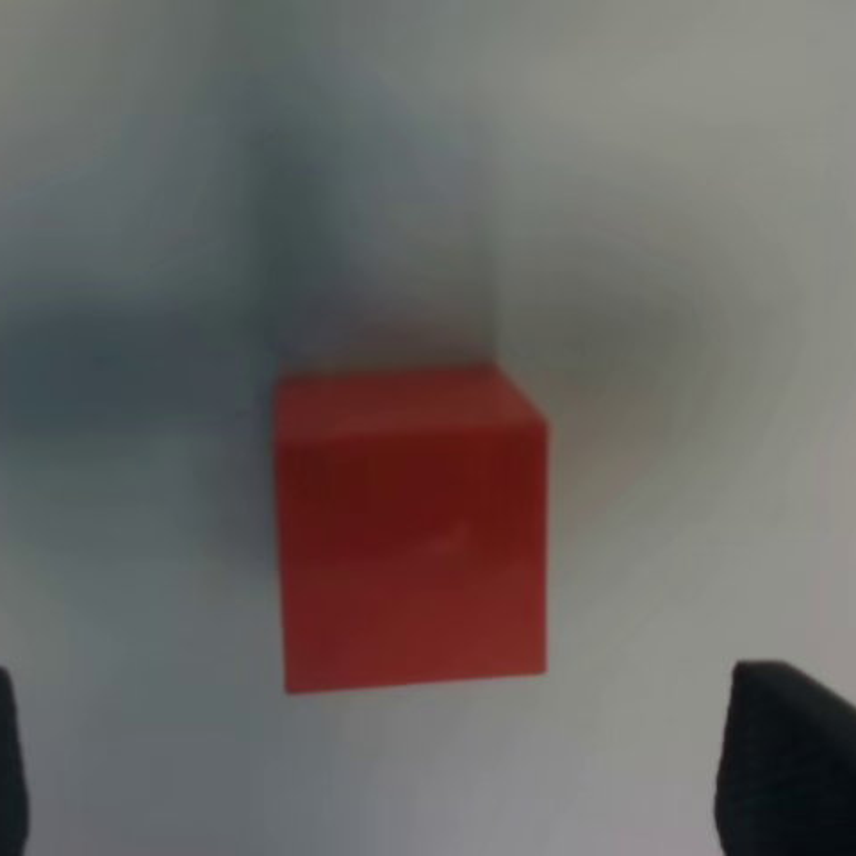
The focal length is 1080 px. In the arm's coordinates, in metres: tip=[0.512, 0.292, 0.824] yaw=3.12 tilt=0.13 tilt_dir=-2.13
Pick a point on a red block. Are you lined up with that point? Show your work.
Red block: pixel (411, 471)
Where the gripper would land: (365, 576)
Gap right in the picture ≈ 0.007 m
Gap up in the picture ≈ 0.016 m
Picture right, in the arm's axes = (cos(yaw), sin(yaw)) = (cos(3.12), sin(3.12)) = (-1.000, 0.022)
Picture up, in the arm's axes = (-sin(yaw), cos(yaw)) = (-0.022, -1.000)
Move = gap right × picture right + gap up × picture up = 0.007 × (-1.000, 0.022) + 0.016 × (-0.022, -1.000) = (-0.007, -0.016) m
Goal = tip + move = (0.512, 0.292) + (-0.007, -0.016) = (0.505, 0.276) m
Length of the move = √((-0.007)² + (-0.016)²) = 0.017 m
Lined up (within 0.02 m)? 0.017 < 0.02, so yes
